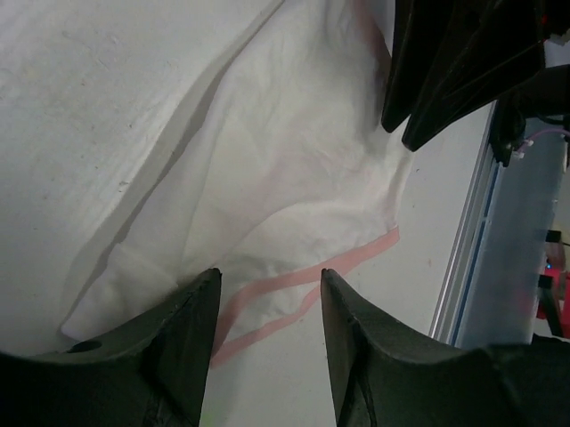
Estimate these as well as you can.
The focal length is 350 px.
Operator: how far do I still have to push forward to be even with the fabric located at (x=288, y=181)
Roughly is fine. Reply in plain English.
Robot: The forward distance from the fingertips along the approach axis to the fabric located at (x=288, y=181) is 6 cm.
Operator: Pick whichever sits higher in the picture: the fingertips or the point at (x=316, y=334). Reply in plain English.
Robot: The fingertips are higher in the picture.
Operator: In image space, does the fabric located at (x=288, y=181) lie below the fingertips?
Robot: No.
